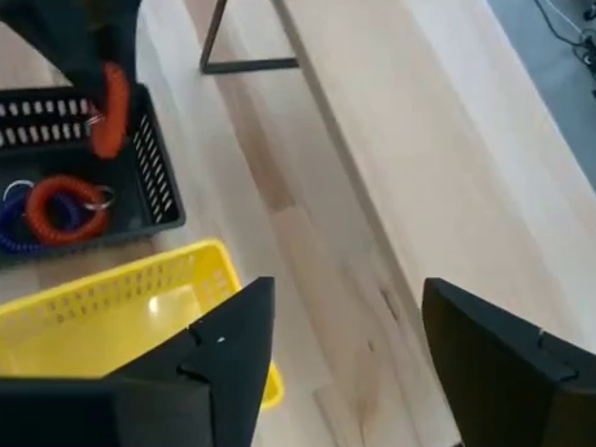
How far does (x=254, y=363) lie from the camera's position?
0.270ft

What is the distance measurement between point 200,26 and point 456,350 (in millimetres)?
415

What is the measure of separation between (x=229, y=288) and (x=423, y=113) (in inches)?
6.69

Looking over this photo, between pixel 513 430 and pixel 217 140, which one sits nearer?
pixel 513 430

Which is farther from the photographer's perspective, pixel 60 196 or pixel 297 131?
pixel 297 131

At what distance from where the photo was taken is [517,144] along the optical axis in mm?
293

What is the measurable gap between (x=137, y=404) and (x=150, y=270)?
9.49 inches

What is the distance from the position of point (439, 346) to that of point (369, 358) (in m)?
0.28

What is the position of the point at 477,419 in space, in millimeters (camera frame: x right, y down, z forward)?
(34, 37, 77)

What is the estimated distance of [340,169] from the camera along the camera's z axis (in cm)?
41.4

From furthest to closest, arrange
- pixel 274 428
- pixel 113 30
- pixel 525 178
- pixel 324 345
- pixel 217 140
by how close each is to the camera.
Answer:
1. pixel 217 140
2. pixel 324 345
3. pixel 274 428
4. pixel 525 178
5. pixel 113 30

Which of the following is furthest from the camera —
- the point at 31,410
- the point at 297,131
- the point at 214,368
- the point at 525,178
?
the point at 297,131

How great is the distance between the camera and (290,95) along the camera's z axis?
425mm

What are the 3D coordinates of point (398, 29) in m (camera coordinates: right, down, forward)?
(0.070, -0.136, 0.290)

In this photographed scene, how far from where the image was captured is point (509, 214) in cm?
26.5

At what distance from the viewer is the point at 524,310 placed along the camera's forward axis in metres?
0.24

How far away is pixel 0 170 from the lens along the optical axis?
11.85 inches

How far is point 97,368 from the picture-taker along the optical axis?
11.03 inches

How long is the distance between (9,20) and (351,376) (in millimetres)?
322

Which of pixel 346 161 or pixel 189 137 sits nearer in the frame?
pixel 346 161

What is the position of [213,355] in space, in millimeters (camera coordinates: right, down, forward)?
(-13, 20, 65)

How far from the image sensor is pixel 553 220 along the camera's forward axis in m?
0.28

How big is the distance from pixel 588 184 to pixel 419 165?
0.521 feet
